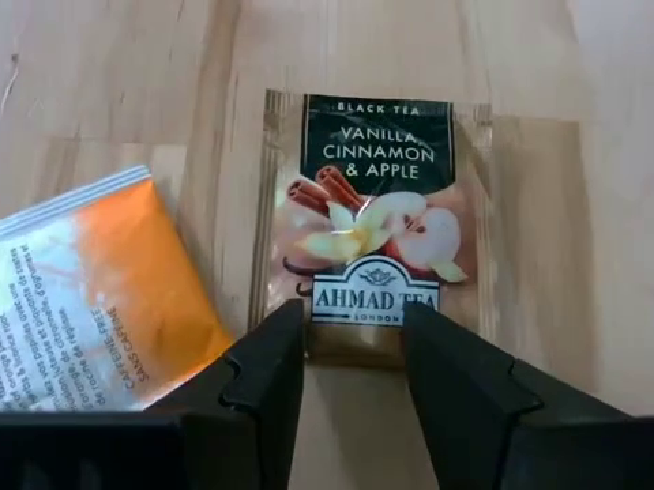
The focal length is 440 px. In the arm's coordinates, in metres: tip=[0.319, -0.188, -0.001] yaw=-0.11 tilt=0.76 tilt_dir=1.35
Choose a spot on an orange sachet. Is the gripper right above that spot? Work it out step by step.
Orange sachet: at (44, 320)
Going straight down, the gripper lands at: (361, 326)
Error right in the picture ~ -0.075 m
Error up in the picture ~ -0.001 m
Picture right, in the arm's axes = (cos(yaw), sin(yaw)) = (cos(-0.11), sin(-0.11)) = (0.994, -0.110)
Picture up, in the arm's axes = (-sin(yaw), cos(yaw)) = (0.110, 0.994)
Move = error right * picture right + error up * picture up = -0.075 * (0.994, -0.110) + (-0.001) * (0.110, 0.994) = (-0.075, 0.007) m
Target = tip + move = (0.319, -0.188) + (-0.075, 0.007) = (0.244, -0.181) m
Length of the move = sqrt((-0.075)**2 + 0.007**2) = 0.075 m
Lined up (within 0.02 m)? 0.075 >= 0.02, so no
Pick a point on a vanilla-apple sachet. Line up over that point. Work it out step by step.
Vanilla-apple sachet: at (374, 204)
Going straight down, the gripper lands at: (361, 326)
Error right in the picture ~ 0.004 m
Error up in the picture ~ 0.032 m
Picture right, in the arm's axes = (cos(yaw), sin(yaw)) = (cos(-0.11), sin(-0.11)) = (0.994, -0.110)
Picture up, in the arm's axes = (-sin(yaw), cos(yaw)) = (0.110, 0.994)
Move = error right * picture right + error up * picture up = 0.004 * (0.994, -0.110) + 0.032 * (0.110, 0.994) = (0.007, 0.031) m
Target = tip + move = (0.319, -0.188) + (0.007, 0.031) = (0.326, -0.157) m
Length of the move = sqrt(0.007**2 + 0.031**2) = 0.032 m
Lined up to begin with (within 0.02 m)? 0.032 >= 0.02, so no
